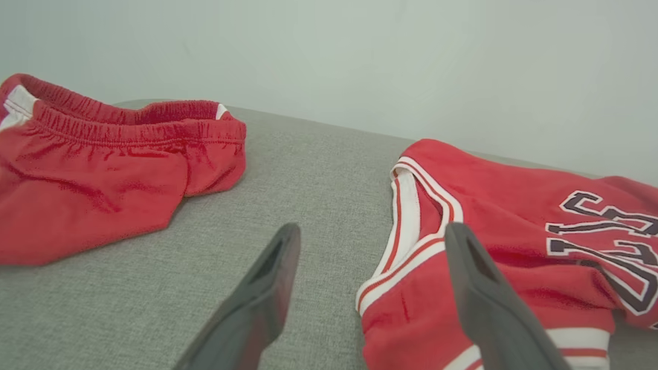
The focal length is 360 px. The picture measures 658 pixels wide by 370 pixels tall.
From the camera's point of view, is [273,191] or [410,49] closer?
[273,191]

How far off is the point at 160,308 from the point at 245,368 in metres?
0.149

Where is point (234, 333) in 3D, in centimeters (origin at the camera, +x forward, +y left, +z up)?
(7.2, 1.9, -3.0)

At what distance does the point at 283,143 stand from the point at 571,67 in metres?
0.468

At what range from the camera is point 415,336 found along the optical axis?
0.502 feet

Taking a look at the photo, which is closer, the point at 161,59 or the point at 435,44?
the point at 435,44

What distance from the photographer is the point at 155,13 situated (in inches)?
23.64

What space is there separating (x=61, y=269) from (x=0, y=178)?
2.72 inches

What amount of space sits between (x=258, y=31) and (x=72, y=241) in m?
0.459

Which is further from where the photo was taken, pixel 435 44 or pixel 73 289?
pixel 435 44

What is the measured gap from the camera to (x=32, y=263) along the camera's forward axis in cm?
21.1

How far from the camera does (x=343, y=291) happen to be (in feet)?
0.697

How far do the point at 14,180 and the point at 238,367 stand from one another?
0.814 feet

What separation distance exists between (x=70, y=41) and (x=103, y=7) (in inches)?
3.66

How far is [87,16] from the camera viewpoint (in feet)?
2.030

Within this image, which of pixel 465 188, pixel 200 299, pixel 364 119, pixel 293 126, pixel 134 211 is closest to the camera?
pixel 200 299

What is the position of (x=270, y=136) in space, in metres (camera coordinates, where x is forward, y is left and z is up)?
(0.396, 0.062, 0.051)

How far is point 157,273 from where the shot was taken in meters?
0.217

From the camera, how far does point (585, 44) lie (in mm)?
514

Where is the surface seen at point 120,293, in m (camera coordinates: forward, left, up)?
(0.203, 0.117, -0.061)

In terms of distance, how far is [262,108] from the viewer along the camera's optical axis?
2.100ft

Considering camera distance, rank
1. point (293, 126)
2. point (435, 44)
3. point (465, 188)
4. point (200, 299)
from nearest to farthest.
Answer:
1. point (200, 299)
2. point (465, 188)
3. point (293, 126)
4. point (435, 44)

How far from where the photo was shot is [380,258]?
238mm
